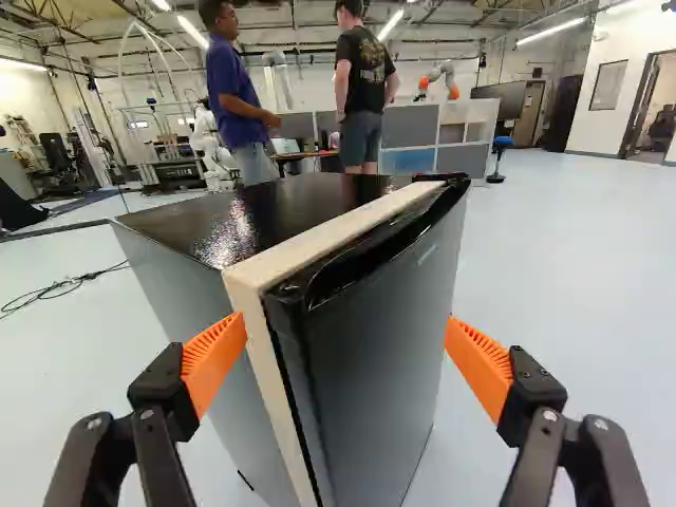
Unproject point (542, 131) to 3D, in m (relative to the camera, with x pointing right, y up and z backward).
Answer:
(5.658, 3.853, -7.190)

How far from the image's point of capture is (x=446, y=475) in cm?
72.8

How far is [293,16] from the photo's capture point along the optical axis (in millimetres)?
6186

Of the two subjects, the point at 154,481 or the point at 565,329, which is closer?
the point at 154,481

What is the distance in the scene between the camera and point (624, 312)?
1294 millimetres

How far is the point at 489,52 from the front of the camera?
686.6cm

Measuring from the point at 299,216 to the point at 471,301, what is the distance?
140.8 cm

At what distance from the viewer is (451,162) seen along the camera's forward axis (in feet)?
12.778

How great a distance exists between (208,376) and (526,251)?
237.4 cm

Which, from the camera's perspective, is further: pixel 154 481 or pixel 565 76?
pixel 565 76

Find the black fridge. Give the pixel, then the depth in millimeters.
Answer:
(380, 350), 302 millimeters

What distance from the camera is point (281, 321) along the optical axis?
0.187 m

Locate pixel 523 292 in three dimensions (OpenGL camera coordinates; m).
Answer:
(1.057, -0.167, -1.506)

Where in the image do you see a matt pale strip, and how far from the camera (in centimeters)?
(327, 231), 27.4 centimeters

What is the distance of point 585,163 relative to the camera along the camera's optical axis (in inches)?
220.44

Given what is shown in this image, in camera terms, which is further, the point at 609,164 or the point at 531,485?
the point at 609,164

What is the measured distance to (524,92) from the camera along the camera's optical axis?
6381 millimetres

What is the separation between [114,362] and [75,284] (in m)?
1.277

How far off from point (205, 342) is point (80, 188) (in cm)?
811.1
